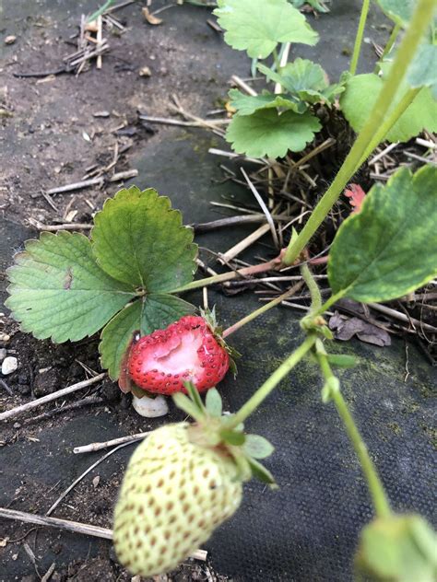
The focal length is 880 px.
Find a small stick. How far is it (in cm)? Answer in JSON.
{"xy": [82, 476], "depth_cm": 25.6}
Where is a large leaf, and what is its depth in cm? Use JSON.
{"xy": [63, 288], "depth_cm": 27.7}
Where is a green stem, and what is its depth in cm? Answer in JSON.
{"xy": [358, 445], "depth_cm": 20.3}
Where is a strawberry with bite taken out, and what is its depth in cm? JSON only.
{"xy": [179, 357], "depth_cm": 25.6}
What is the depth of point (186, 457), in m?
0.208
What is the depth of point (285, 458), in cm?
26.2
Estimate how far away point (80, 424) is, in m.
0.267
